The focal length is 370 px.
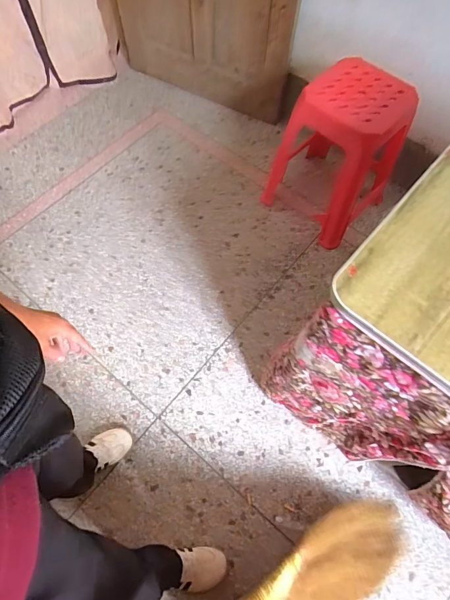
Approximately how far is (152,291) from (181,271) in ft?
0.418

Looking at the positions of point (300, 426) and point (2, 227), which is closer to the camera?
point (300, 426)

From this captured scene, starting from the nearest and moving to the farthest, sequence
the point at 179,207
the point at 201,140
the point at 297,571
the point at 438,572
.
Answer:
the point at 297,571 → the point at 438,572 → the point at 179,207 → the point at 201,140

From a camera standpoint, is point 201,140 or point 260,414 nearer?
point 260,414

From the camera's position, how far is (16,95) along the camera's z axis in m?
1.629

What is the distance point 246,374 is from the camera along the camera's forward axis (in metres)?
1.186

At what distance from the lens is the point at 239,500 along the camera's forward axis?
3.379 ft

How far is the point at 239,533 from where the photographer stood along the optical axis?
0.992m

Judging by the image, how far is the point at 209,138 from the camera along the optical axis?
1.672 meters

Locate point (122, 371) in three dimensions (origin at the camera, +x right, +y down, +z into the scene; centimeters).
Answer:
(-33.1, 22.9, 117.9)

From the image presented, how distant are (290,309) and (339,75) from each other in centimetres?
76.2

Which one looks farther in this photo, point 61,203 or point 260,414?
point 61,203

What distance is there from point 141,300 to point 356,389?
0.815 meters

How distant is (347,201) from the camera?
125.9 centimetres

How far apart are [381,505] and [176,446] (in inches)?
23.57

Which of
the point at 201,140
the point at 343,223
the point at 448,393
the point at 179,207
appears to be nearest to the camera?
the point at 448,393

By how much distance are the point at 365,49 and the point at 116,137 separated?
111.2 cm

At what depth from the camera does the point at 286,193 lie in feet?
4.989

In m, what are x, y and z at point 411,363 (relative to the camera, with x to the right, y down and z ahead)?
(0.264, 0.090, 0.519)

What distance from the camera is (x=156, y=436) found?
1.101m

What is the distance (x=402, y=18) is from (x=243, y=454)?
65.30 inches

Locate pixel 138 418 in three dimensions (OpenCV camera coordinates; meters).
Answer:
(-0.265, 0.361, 1.123)

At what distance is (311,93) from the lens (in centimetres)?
110.7
